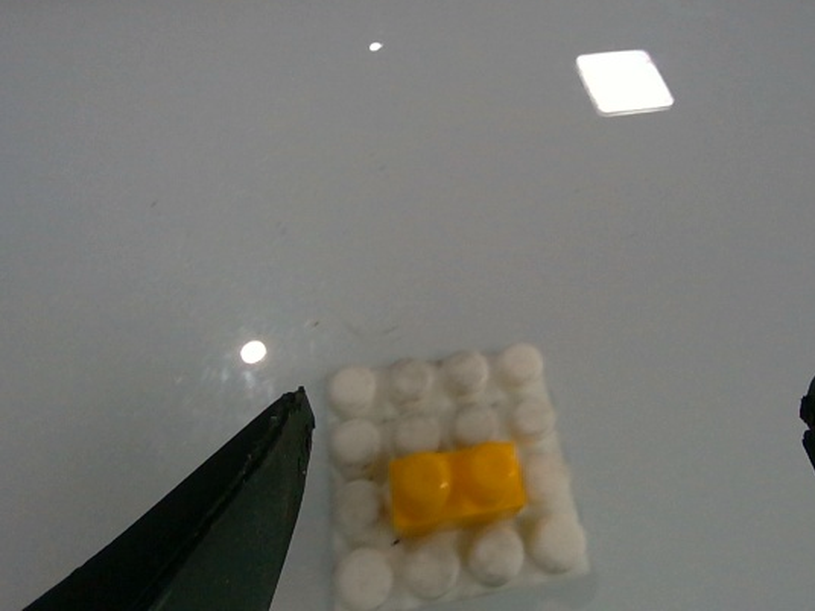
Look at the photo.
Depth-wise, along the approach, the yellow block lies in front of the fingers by 10.8 centimeters.
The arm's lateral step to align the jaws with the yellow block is 1.5 centimeters to the left.
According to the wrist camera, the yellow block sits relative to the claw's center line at 15.9 centimeters down.
